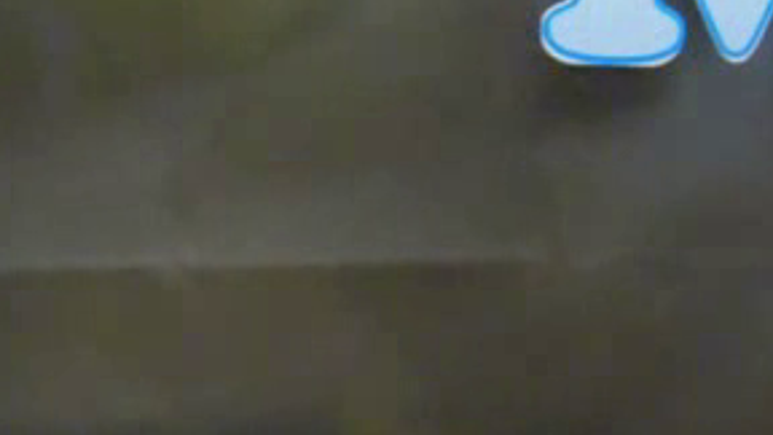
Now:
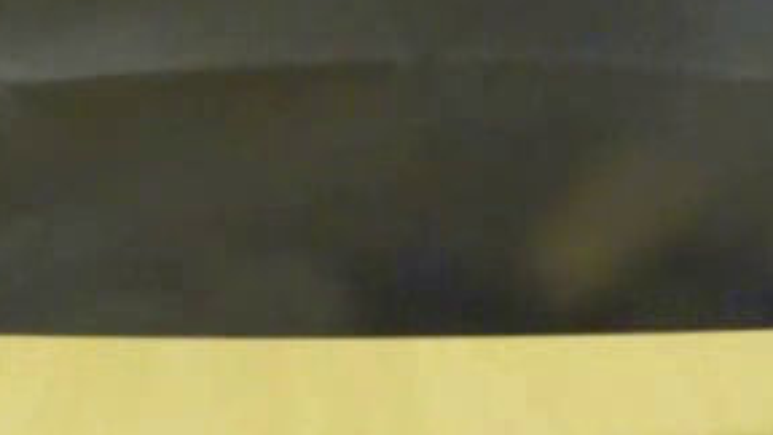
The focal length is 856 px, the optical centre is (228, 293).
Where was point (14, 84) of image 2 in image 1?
[198, 256]
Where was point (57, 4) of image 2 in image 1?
[237, 189]
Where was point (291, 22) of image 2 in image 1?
[436, 210]
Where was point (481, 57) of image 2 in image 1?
[599, 239]
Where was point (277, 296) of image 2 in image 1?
out of view
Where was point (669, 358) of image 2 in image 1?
out of view
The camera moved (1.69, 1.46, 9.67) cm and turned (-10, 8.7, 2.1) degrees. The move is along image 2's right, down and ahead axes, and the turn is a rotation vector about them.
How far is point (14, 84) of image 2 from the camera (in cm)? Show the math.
In image 1: (198, 256)
Lens distortion: too large to triangulate
Estimated depth ≈ 55.5 cm
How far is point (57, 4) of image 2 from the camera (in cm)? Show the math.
In image 1: (237, 189)
Lens distortion: too large to triangulate
Estimated depth ≈ 52.6 cm
